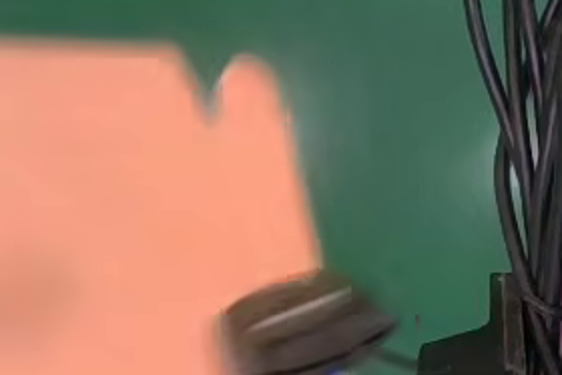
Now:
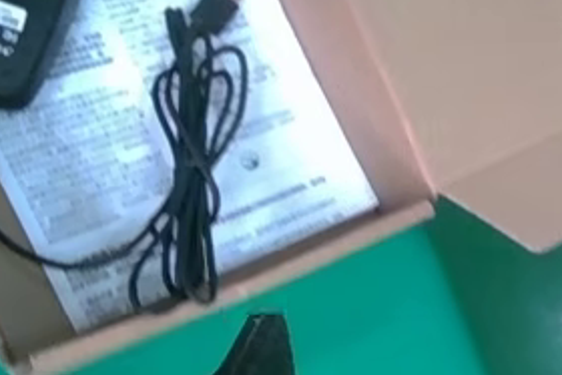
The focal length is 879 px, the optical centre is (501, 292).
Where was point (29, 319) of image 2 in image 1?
out of view
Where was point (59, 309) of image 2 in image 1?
out of view
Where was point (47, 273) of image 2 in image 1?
out of view
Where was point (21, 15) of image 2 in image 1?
out of view
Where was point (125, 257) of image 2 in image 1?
out of view
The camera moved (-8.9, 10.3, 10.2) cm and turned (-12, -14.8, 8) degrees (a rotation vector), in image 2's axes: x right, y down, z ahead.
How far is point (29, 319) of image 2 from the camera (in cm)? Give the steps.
Same point in image 1: out of view, so can't triangulate
Estimated depth ≈ 34.1 cm
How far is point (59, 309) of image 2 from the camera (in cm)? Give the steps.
Same point in image 1: out of view, so can't triangulate
Estimated depth ≈ 34.7 cm
